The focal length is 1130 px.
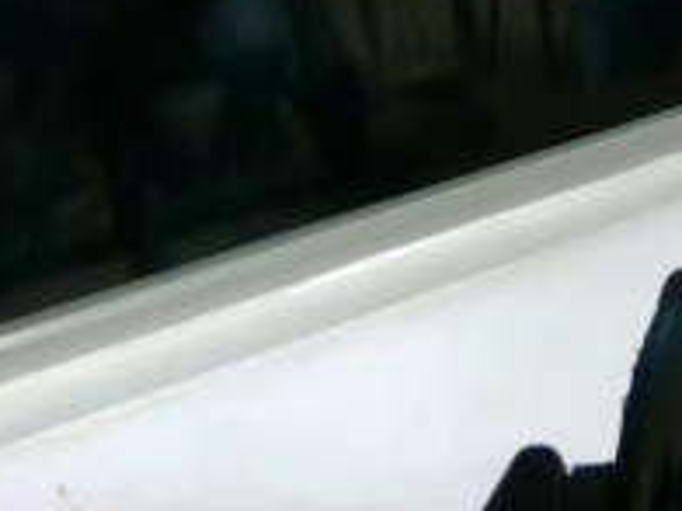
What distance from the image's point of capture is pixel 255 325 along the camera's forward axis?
0.54m

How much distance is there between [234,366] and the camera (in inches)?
21.33

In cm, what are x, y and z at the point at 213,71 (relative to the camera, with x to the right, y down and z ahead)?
(-5.5, -8.5, 54.0)

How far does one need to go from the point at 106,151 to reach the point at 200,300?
79 millimetres

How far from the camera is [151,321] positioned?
540mm

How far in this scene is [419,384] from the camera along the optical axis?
578 mm

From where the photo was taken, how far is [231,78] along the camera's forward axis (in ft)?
1.79

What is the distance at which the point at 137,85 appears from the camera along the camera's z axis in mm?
534

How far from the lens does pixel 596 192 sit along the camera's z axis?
57.1cm

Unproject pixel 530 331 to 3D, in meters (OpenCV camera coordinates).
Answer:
(0.098, 0.040, 0.587)

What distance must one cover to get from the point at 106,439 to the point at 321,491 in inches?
4.31

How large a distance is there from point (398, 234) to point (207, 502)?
14.9cm

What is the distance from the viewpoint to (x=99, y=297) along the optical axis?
0.56 metres

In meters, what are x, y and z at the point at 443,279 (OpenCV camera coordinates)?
(0.051, 0.012, 0.559)

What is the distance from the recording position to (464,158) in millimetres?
602

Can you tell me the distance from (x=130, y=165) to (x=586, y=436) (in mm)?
282
